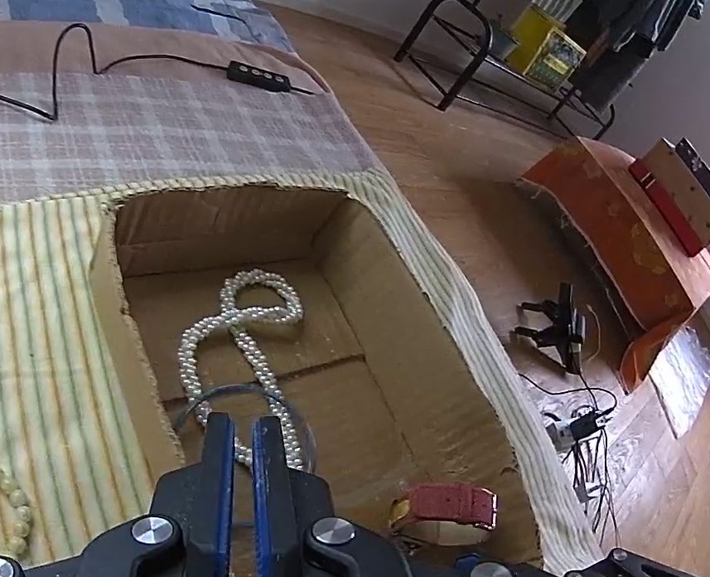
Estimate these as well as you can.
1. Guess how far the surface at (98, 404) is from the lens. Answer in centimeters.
about 21.8 centimeters
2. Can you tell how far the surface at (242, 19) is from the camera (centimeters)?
about 63.4 centimeters
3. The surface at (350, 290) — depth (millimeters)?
about 336 millimeters
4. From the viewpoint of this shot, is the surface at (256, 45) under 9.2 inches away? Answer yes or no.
no
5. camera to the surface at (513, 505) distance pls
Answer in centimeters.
about 26.3 centimeters
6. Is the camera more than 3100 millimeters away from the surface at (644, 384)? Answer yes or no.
no
